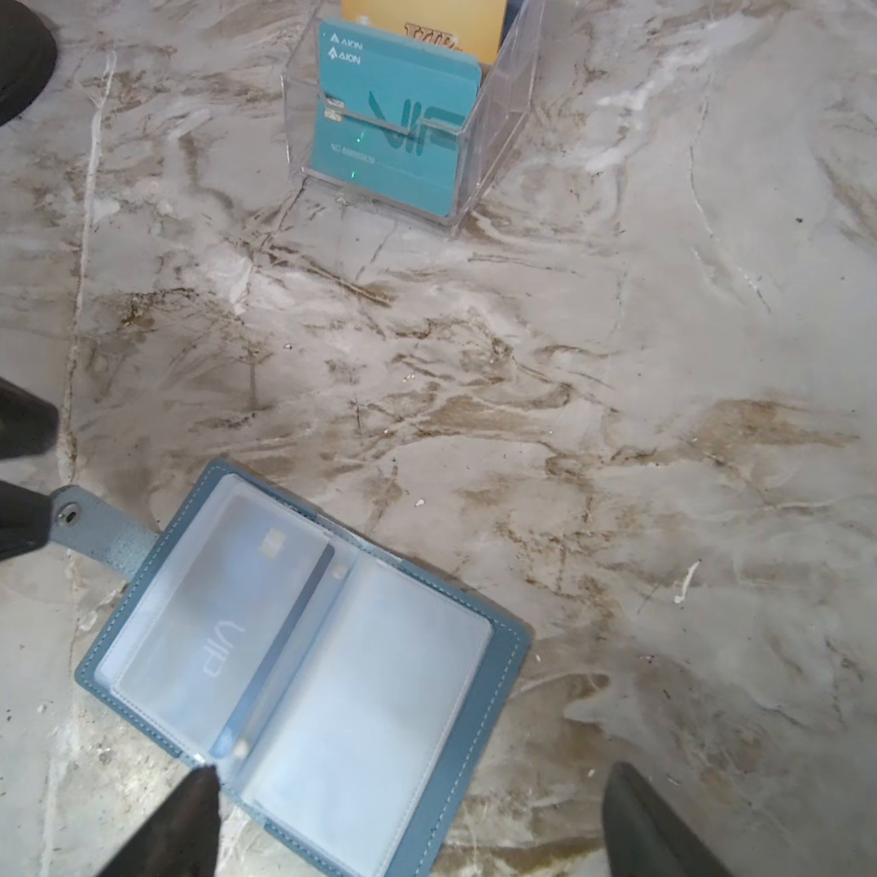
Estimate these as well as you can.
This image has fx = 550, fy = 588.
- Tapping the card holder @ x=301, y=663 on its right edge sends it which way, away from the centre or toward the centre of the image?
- away from the centre
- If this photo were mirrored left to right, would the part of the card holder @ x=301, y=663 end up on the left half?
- no
